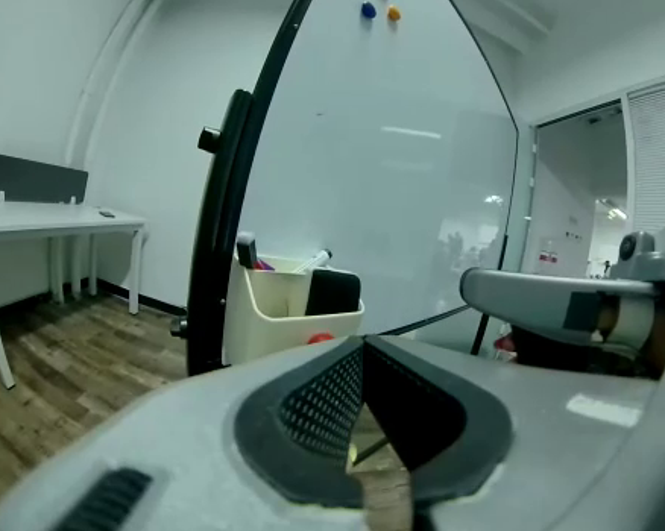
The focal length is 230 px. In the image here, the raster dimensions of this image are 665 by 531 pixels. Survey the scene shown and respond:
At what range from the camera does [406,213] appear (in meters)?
0.40

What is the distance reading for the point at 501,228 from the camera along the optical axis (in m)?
0.86

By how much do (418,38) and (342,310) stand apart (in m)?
0.51

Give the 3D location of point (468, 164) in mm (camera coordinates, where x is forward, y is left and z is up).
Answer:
(522, -371, 269)

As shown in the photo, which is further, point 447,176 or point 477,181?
point 477,181

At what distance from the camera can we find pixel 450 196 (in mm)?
488

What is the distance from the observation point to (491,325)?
176.4 centimetres

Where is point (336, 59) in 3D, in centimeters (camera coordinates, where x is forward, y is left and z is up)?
(23.3, 0.1, 27.2)

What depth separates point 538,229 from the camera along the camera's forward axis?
1.70 metres

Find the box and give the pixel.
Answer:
(280, 314)

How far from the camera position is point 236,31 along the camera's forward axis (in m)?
1.20

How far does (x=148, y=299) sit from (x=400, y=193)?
2144 millimetres

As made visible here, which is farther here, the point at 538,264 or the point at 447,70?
the point at 538,264

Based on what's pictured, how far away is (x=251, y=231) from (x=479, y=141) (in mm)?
684

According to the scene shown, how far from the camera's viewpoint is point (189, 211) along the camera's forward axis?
1.56m

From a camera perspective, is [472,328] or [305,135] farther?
[472,328]

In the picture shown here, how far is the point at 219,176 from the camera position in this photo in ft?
0.67

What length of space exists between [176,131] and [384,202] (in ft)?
6.03
